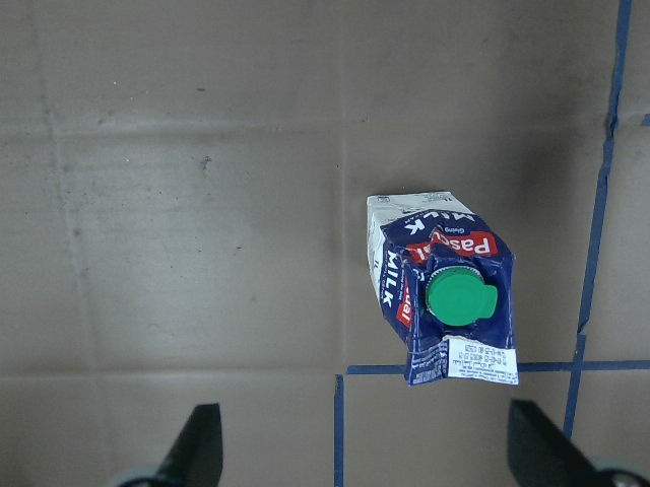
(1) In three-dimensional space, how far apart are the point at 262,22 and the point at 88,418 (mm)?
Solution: Straight line: 412 mm.
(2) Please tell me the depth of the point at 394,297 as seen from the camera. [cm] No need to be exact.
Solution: It's roughly 29 cm from the lens.
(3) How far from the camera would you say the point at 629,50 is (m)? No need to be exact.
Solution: Roughly 0.38 m.
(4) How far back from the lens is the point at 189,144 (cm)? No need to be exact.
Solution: Roughly 40 cm.
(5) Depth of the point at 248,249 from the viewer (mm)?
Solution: 426 mm, roughly.
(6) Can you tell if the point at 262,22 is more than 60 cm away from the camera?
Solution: no
